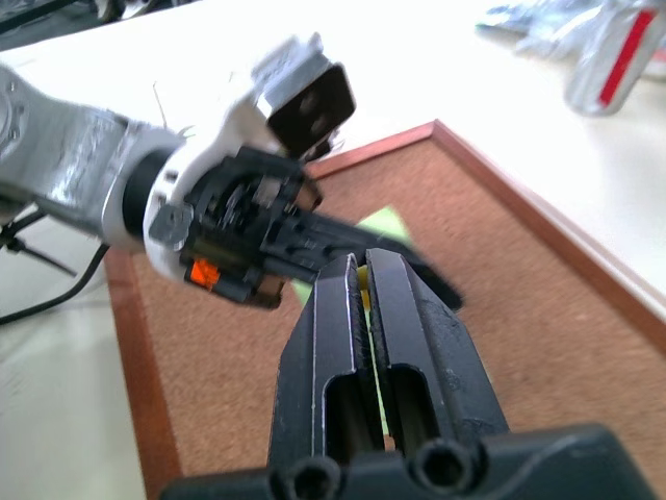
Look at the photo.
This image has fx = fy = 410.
Question: I need to know: is the spot at (186, 422) over 40 centimeters from the camera? (Y/N)
Answer: N.

Question: depth of the spot at (314, 336)
Answer: 7.1 centimeters.

Question: If I'm looking through this camera, how far away is the spot at (434, 181)?
Answer: 33.1 centimeters.

Question: Say the depth of the spot at (27, 350).
Answer: 25.4 centimeters.

Question: Check whether the distance from the camera to the spot at (534, 248) is below 46 centimeters. (Y/N)
Answer: Y.

Question: Taking depth into account, what's the distance between the spot at (237, 64) and the spot at (434, 181)?
Answer: 28.7 centimeters.

Question: Which is at less depth: the spot at (237, 64) or the spot at (95, 250)?
Answer: The spot at (95, 250).

